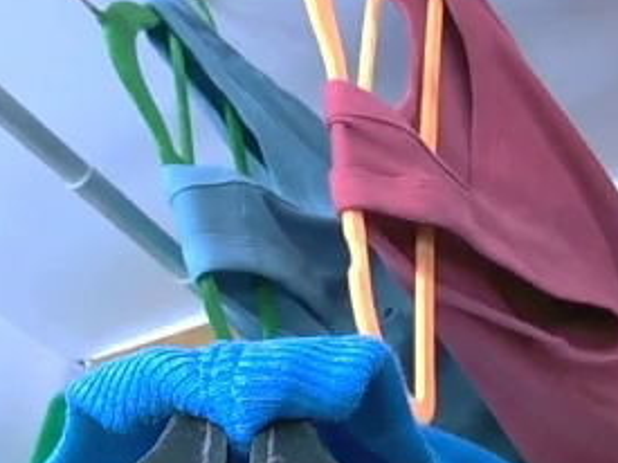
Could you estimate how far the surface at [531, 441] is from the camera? I'd estimate 56.5 centimeters.
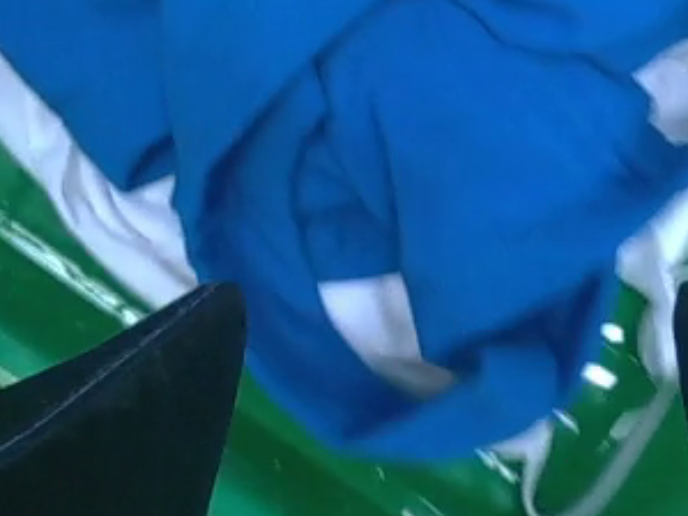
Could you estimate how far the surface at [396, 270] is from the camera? I'd estimate 26.5 centimeters.
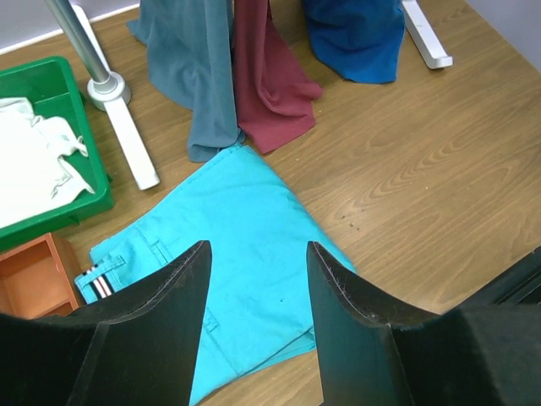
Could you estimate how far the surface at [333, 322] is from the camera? I'd estimate 8.6 centimeters.
